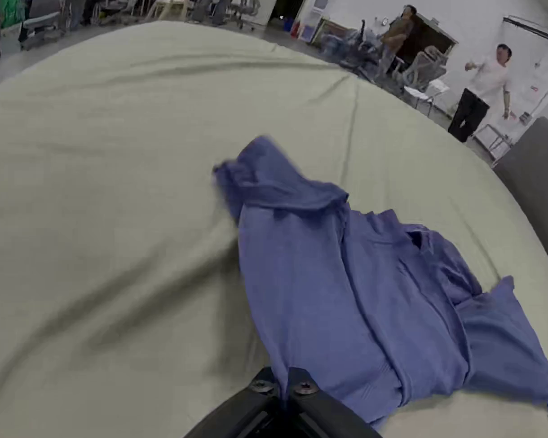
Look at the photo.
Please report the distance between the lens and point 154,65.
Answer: About 45.5 cm from the camera.
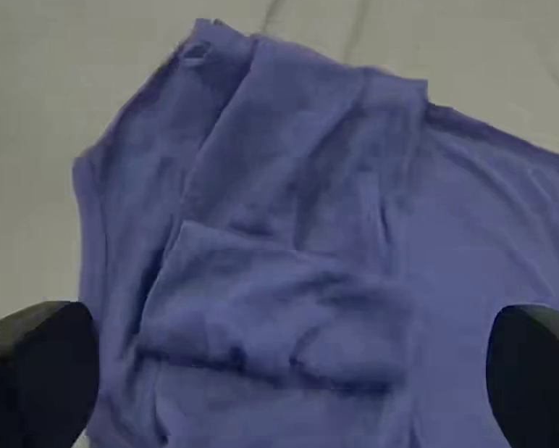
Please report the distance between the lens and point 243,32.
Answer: About 29.5 cm from the camera.
